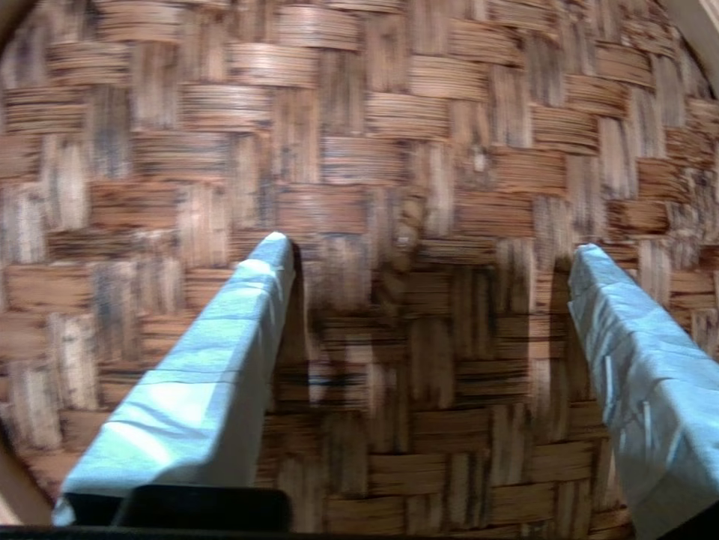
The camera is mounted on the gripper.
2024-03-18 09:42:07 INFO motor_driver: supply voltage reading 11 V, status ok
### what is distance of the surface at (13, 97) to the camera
Its depth is about 14.5cm.

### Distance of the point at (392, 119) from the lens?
Roughly 14.6cm.

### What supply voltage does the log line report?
11 V

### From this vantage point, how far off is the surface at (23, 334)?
Its depth is about 14.6cm.

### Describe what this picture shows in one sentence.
Two gripper fingers wrapped in pale, wrinkled material reach over a brown woven surface with a curved rim.

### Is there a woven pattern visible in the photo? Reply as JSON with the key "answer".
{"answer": "yes"}

